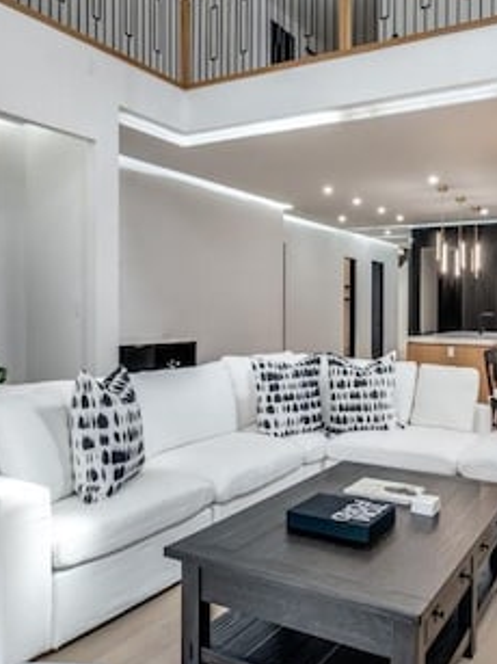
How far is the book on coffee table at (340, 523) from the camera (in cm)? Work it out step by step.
Edge pixels: (287, 510), (391, 528)
Physical span: about 35.6 cm
Span in pixels = sqrt((391 - 287)^2 + (528 - 510)^2) = 106 px
Focal length: about 620 px
Distance from the camera = focal length * physical span / span in pixels = 620 * 35.6 / 106 = 208.2 cm
